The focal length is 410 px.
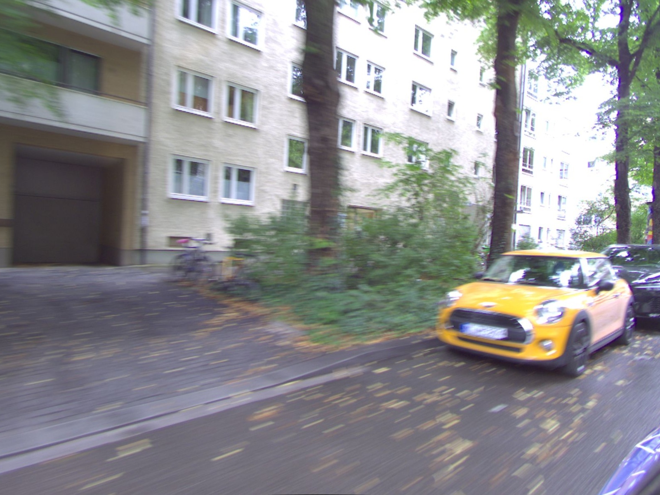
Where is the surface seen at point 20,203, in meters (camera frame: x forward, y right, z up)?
(13.26, -10.21, 1.39)

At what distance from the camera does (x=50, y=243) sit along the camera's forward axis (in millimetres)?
13852

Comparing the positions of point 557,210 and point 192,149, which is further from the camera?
point 557,210

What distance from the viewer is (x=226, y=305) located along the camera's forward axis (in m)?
7.25

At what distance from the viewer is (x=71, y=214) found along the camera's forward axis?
14240 millimetres

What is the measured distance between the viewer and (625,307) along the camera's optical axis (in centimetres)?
616

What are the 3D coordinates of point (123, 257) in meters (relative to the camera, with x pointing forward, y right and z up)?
(12.39, -6.33, -0.30)

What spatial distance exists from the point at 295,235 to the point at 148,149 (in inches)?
303

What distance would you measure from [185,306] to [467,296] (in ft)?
15.0

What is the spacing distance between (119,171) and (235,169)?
378 centimetres

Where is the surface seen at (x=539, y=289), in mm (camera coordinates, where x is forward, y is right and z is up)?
(5180, 2612, -504)

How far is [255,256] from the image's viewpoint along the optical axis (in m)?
8.24

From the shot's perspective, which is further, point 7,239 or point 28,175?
point 28,175

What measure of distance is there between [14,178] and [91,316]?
1000cm

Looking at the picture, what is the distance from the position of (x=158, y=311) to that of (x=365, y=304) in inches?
135

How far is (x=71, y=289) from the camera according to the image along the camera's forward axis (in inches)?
323

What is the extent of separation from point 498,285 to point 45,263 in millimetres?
12237

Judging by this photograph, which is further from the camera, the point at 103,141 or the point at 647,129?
the point at 647,129

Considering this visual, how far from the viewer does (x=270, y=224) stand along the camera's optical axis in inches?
310

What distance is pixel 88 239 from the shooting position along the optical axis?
47.9ft

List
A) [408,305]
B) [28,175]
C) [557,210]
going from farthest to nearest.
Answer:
[557,210], [28,175], [408,305]

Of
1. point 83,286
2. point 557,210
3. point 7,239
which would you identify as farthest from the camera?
point 557,210

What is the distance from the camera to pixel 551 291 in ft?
16.6
